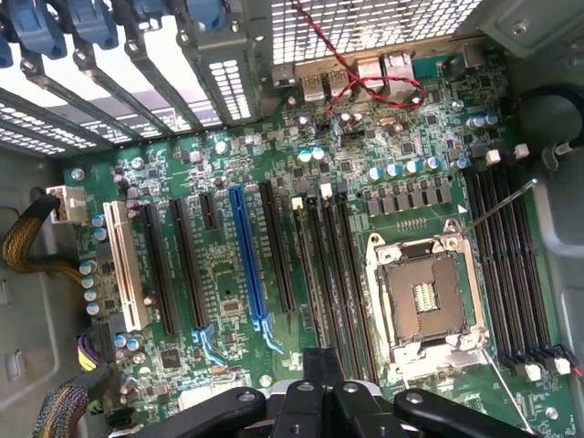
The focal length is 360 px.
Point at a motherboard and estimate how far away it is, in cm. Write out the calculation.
Position in the image: (244, 246)
Endpoints: (88, 313), (540, 239)
Span in the image = √((540 - 88)² + (313 - 239)²) = 458 px
Real span ≈ 31.9 cm
Distance = focal length · real span / span in the image = 360 · 31.9 / 458 = 25.1 cm
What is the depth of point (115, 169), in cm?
24.8
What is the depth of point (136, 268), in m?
0.243
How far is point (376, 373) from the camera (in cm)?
24.8
